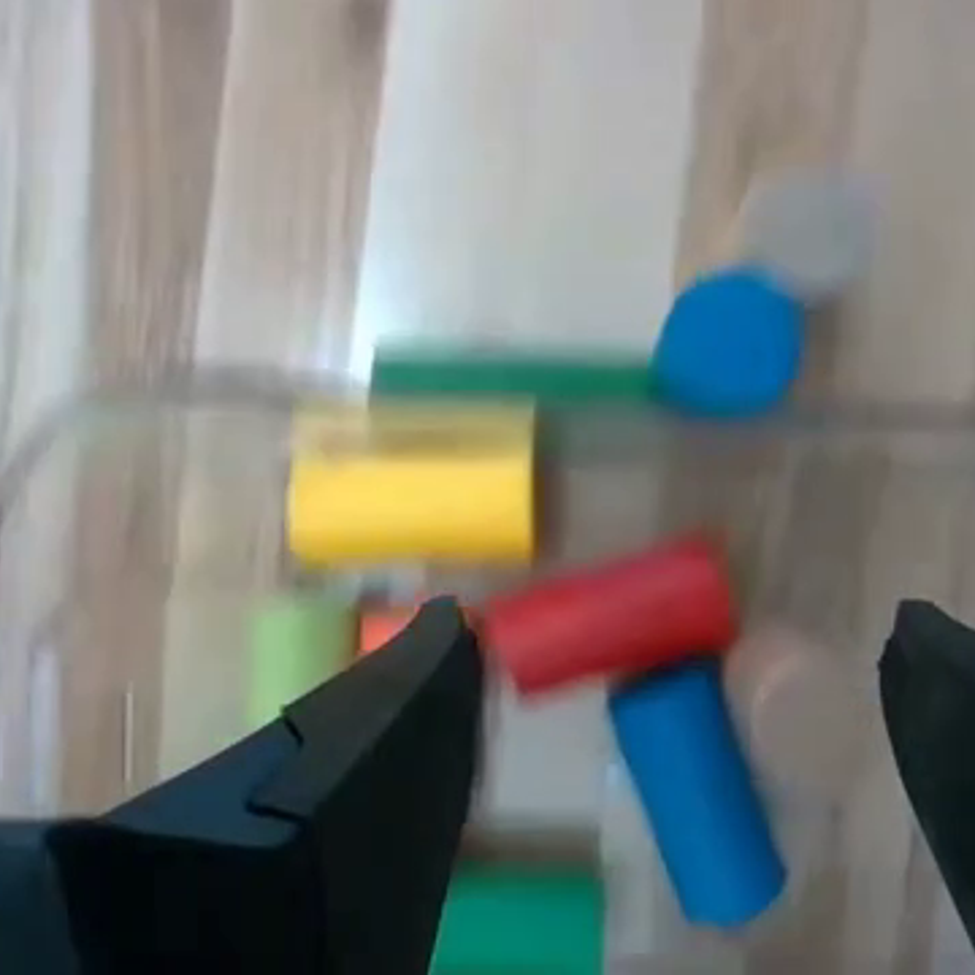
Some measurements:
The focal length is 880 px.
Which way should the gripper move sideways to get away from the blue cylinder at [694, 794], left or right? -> Left
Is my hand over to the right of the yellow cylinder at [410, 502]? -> Yes
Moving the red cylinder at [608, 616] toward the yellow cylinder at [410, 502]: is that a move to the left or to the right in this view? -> Left
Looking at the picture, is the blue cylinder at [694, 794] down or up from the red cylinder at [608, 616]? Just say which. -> Down
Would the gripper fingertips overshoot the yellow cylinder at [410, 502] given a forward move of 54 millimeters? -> No
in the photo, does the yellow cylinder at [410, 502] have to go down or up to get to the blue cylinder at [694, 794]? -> Down
